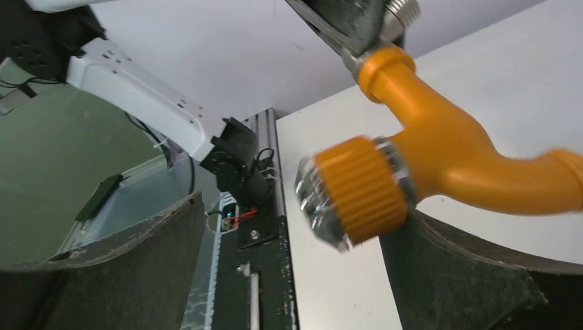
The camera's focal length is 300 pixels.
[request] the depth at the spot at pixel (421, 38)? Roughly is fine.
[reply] Close to 27 inches.
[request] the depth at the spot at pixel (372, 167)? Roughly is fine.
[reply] Close to 4 inches.
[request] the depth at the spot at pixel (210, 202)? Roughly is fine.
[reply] Close to 23 inches.
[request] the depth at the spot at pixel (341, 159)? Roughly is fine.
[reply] Close to 4 inches.
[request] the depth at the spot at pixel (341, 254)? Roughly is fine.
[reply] Close to 15 inches.
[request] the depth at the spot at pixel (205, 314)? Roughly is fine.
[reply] Close to 16 inches.
